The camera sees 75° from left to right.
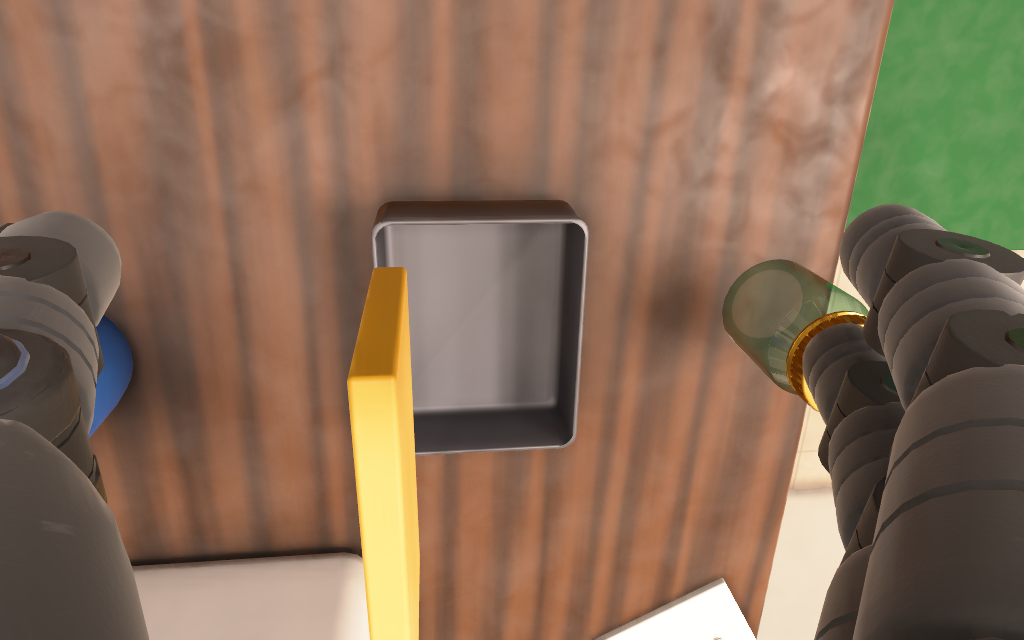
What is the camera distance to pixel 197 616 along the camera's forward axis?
43.1 cm

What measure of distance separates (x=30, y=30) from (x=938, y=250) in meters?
0.421

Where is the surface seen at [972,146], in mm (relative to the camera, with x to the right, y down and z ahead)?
(832, -313, 1211)

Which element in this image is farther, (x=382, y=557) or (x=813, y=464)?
(x=813, y=464)

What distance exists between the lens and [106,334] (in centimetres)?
39.9

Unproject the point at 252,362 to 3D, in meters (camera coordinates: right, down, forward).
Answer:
(-0.168, 0.027, 0.434)

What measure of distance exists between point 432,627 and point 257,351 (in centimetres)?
27.1

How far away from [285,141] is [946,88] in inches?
47.89

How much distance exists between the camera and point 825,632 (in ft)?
0.303

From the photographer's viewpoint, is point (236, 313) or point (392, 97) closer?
point (392, 97)

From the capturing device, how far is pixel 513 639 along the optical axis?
55.6 centimetres

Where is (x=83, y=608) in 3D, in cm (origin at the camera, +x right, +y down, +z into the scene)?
(-3.9, 2.6, 6.1)

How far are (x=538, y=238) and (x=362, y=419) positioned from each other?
0.248m

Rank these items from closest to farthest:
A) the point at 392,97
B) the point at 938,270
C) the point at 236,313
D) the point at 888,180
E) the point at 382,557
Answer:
the point at 938,270 < the point at 382,557 < the point at 392,97 < the point at 236,313 < the point at 888,180

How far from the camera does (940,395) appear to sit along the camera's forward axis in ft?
0.269

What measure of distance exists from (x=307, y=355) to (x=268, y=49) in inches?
7.27

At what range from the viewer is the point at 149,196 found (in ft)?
1.269

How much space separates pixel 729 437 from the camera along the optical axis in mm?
501

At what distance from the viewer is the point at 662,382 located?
476mm

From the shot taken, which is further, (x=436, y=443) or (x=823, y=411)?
(x=436, y=443)

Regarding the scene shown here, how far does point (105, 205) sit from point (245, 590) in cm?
26.2

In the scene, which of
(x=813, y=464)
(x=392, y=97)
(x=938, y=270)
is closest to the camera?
(x=938, y=270)

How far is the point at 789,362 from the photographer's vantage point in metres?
0.381
